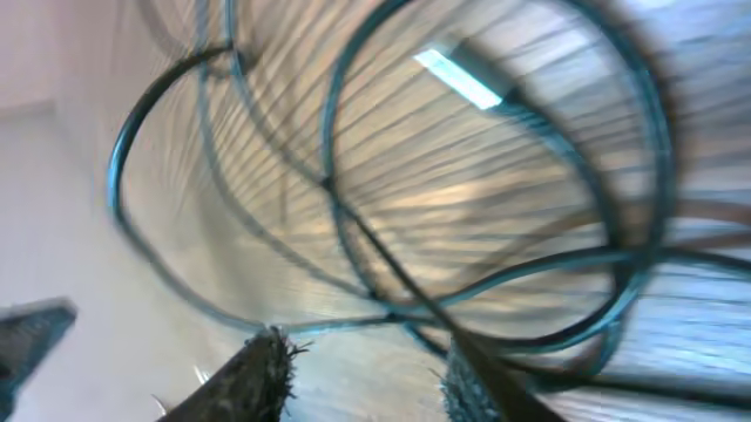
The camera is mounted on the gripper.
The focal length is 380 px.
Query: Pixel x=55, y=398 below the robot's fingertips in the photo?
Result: Yes.
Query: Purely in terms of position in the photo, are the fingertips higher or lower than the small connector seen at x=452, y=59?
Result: In the photo, the fingertips appear lower than the small connector seen at x=452, y=59.
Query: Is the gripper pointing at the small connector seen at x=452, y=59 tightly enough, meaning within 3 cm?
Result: no
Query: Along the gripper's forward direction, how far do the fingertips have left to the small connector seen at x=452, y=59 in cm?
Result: Along where the gripper points, the separation between its tips and the small connector seen at x=452, y=59 is 4.8 cm.
